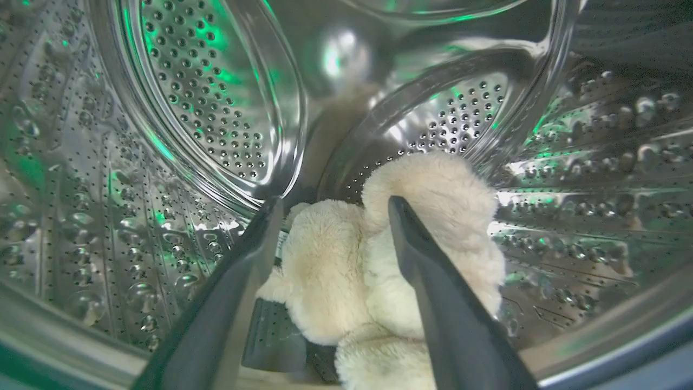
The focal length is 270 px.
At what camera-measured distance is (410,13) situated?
0.276 metres

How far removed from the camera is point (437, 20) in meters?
0.286
